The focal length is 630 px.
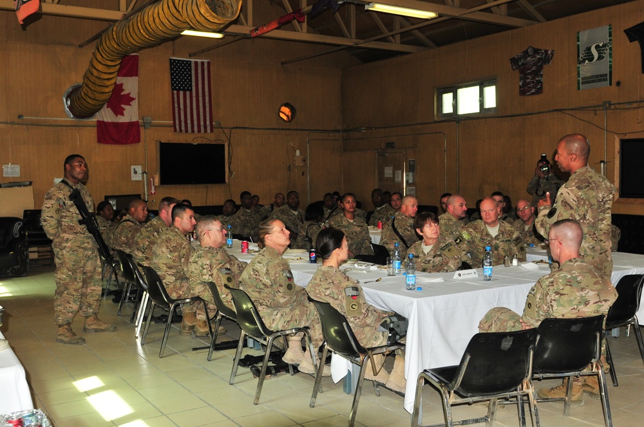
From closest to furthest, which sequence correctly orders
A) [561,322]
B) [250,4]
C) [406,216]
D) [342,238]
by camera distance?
[561,322] < [342,238] < [406,216] < [250,4]

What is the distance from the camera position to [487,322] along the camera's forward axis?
390 cm

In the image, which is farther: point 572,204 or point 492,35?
point 492,35

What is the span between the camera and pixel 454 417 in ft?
14.3

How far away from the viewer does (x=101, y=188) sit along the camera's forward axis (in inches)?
559

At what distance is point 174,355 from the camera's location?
19.9ft

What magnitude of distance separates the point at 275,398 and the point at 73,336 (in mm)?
2977

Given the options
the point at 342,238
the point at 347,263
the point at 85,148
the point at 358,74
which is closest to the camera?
the point at 342,238

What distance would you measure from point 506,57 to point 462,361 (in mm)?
10616

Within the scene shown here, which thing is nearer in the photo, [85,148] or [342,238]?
[342,238]

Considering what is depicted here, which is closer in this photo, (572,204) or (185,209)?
(572,204)

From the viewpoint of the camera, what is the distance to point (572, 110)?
1156 centimetres

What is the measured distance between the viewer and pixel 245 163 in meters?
16.0

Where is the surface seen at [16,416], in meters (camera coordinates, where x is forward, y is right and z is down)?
(2.20, -1.06, 0.71)

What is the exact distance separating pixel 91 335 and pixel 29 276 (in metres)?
5.29

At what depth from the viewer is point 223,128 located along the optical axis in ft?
51.5

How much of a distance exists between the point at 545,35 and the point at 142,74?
873cm

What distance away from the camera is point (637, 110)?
1059cm

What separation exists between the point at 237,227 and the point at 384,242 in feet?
16.8

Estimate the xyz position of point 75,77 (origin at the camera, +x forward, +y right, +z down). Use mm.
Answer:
(13844, -5399, -2985)

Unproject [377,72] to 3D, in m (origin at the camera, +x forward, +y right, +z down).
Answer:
(16.09, 1.40, -3.60)

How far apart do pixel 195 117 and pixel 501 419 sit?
12.2m

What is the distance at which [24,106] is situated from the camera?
1336 centimetres
